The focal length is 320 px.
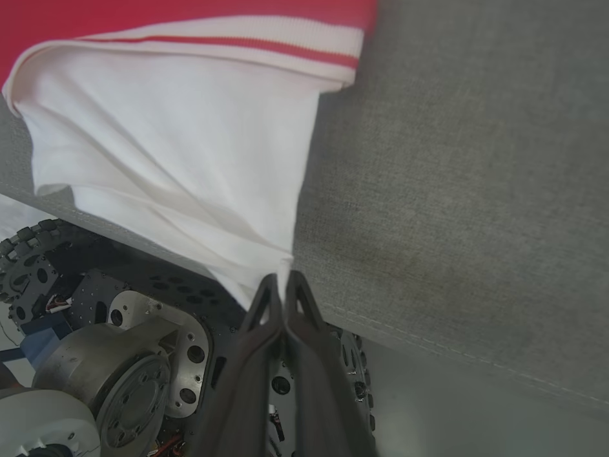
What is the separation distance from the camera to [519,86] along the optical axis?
119mm

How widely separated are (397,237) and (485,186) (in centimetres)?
3.7

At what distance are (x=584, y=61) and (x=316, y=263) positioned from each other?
119 millimetres

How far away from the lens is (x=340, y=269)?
0.146 m

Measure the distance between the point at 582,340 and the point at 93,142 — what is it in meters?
0.232

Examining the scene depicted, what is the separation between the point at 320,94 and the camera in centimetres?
13.4

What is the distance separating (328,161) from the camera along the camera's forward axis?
0.140 meters

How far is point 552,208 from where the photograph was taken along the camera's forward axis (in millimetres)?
121

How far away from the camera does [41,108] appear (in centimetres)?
16.4

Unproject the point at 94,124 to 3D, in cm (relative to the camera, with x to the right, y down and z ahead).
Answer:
(-10.5, -5.3, 15.5)

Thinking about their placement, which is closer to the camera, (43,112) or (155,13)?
(155,13)

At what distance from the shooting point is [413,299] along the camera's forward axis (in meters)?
0.139

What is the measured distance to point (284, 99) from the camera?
0.432ft

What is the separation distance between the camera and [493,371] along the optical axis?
135 mm

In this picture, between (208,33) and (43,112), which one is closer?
(208,33)

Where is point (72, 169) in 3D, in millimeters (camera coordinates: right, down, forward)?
(-124, -32, 163)

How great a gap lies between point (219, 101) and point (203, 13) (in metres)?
0.034

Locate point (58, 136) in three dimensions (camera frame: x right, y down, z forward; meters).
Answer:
(-0.132, -0.050, 0.163)

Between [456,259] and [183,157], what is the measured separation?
0.411ft

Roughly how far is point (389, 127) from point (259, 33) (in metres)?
0.062
